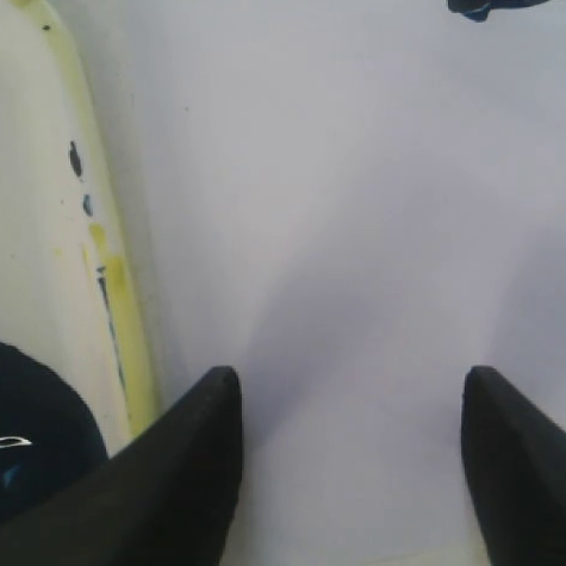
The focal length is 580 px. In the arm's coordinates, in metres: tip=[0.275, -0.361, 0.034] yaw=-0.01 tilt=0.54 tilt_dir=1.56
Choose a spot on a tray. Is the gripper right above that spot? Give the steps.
Tray: at (36, 232)
Spot straight below the gripper: (350, 405)
Gap right in the image ≈ -0.072 m
Gap up in the image ≈ 0.038 m
Image right, in the arm's axes = (cos(yaw), sin(yaw)) = (cos(-0.01), sin(-0.01)) = (1.000, -0.010)
Image up, in the arm's axes = (-sin(yaw), cos(yaw)) = (0.010, 1.000)
Move = gap right × image right + gap up × image up = -0.072 × (1.000, -0.010) + 0.038 × (0.010, 1.000) = (-0.072, 0.039) m
Goal = tip + move = (0.275, -0.361) + (-0.072, 0.039) = (0.203, -0.322) m
Distance to move = √((-0.072)² + 0.039²) = 0.082 m
Lined up (within 0.02 m)? 0.082 ≥ 0.02, so no
